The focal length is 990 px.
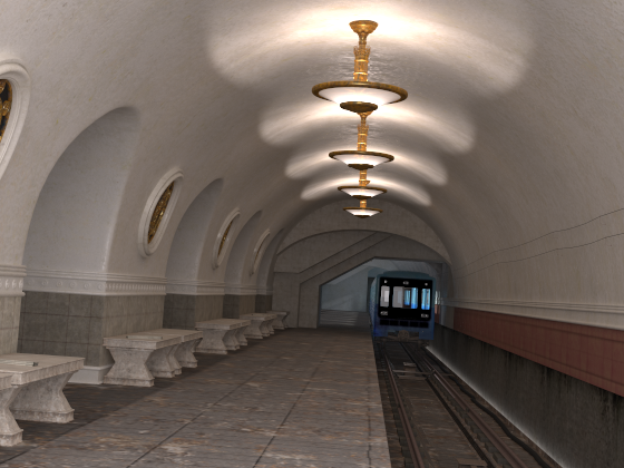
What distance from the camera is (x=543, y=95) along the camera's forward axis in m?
10.2

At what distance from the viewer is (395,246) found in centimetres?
3184

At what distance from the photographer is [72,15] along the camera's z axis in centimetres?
704

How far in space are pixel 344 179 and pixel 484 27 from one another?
49.5 ft

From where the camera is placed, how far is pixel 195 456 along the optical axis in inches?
268

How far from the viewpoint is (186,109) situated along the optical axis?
11.1 metres

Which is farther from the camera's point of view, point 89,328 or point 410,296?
point 410,296

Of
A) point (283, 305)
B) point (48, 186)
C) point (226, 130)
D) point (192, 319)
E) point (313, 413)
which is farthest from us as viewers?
point (283, 305)

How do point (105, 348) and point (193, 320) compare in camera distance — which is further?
point (193, 320)

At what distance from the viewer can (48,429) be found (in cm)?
753

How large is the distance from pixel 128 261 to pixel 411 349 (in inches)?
1175

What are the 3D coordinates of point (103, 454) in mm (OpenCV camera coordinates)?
(-1397, 1468, 6647)

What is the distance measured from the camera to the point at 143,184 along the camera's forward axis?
11574 mm

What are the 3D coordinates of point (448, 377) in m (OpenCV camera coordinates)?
(3.89, 4.07, 28.47)

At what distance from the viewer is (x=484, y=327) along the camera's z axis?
22.4 meters

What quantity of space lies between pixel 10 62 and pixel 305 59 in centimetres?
554

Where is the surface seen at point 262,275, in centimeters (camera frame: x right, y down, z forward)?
(-146, 122, 2898)

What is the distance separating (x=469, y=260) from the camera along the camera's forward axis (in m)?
24.5

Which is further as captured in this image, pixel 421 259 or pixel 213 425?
pixel 421 259

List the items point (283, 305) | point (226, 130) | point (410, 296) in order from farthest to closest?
point (410, 296)
point (283, 305)
point (226, 130)

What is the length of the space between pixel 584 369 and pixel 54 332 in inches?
248

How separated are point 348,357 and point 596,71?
10.7m

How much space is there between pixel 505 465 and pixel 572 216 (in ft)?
11.4
